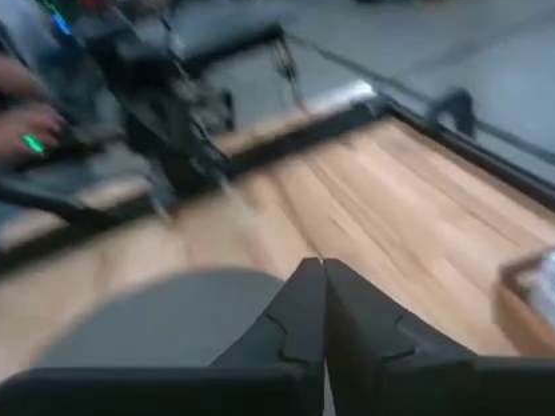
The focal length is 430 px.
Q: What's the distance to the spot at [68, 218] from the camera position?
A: 653 mm
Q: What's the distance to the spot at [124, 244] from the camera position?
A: 647 mm
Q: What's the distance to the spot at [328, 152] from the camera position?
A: 704 mm
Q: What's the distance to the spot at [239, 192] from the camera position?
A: 678 mm
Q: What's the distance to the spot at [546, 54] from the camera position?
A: 2624 mm
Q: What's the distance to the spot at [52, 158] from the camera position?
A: 984 mm
